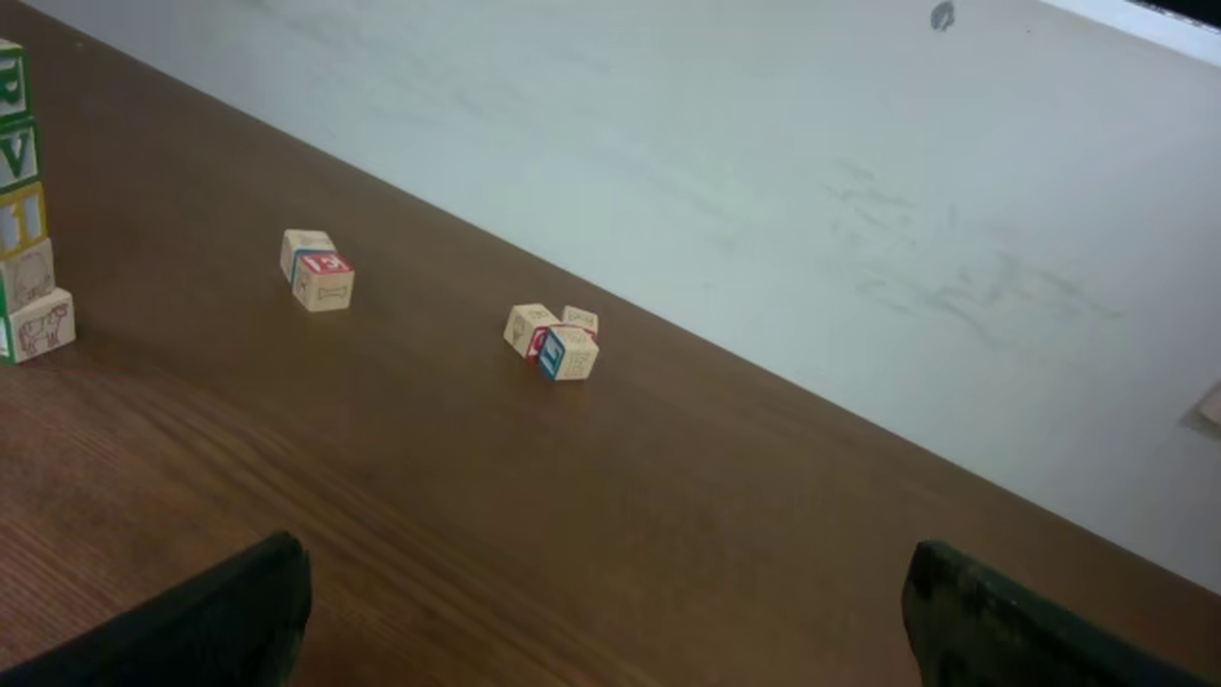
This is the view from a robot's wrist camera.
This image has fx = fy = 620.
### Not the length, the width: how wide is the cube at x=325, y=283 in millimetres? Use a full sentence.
The real width of the cube at x=325, y=283 is roughly 39 millimetres.

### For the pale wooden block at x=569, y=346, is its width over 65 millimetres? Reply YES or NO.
NO

